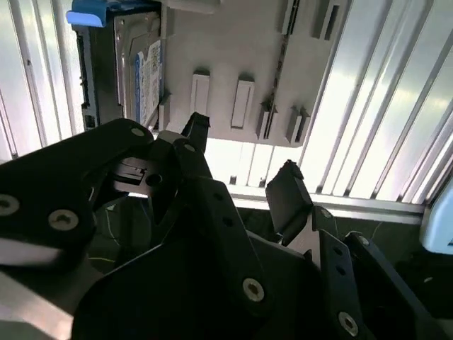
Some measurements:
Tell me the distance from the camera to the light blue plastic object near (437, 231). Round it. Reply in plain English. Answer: Depth: 15 inches.
